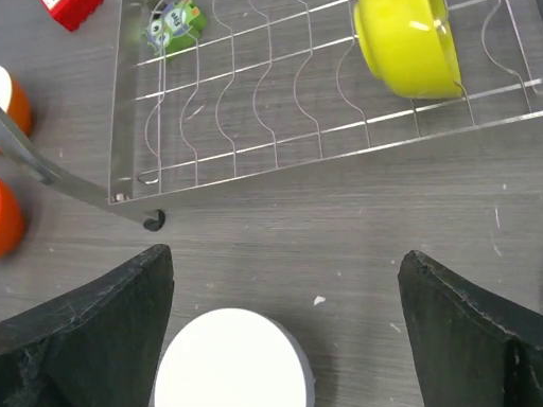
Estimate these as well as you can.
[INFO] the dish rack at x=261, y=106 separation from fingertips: 33 centimeters
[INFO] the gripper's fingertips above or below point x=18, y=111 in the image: below
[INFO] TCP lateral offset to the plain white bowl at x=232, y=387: left: 4 centimeters
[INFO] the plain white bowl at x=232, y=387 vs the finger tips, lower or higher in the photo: lower
